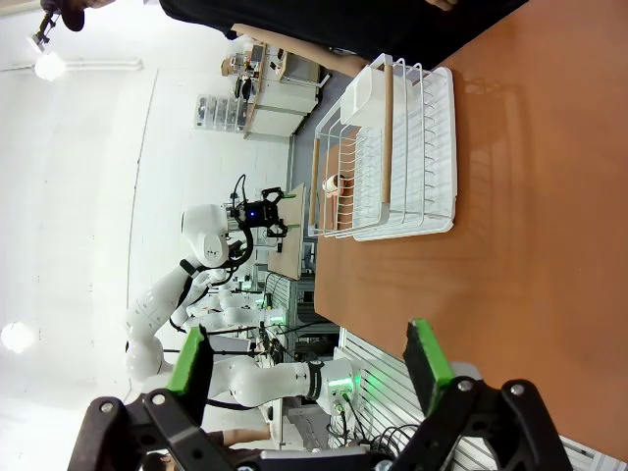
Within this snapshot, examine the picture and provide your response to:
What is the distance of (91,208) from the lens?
129.45 inches

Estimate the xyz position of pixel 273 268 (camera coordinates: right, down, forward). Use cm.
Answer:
(-29.3, 18.3, 249.9)

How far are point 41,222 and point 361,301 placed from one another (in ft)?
12.414

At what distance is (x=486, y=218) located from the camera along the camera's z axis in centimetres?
50.0

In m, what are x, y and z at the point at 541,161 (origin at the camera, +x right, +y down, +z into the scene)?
(0.300, -0.107, 0.396)

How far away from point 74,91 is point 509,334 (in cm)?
457.3

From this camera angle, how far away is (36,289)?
9.851 feet

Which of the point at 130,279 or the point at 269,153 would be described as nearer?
the point at 130,279

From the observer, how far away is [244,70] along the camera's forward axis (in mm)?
3501

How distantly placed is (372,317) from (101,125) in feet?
12.687

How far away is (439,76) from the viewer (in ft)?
2.018

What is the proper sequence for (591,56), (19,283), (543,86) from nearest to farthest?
(591,56), (543,86), (19,283)

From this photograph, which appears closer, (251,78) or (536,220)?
(536,220)

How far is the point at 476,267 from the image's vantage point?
514mm

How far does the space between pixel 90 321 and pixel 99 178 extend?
155.0cm

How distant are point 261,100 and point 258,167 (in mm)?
791

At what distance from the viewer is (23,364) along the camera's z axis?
9.364 feet

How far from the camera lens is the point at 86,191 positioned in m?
3.275

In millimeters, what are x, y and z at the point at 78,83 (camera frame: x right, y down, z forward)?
(-2783, -1872, 3242)

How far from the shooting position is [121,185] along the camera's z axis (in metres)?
3.424

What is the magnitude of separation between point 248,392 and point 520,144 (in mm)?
833

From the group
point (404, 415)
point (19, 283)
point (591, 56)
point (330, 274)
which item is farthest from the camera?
point (19, 283)

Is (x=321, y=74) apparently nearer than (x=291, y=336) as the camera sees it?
No
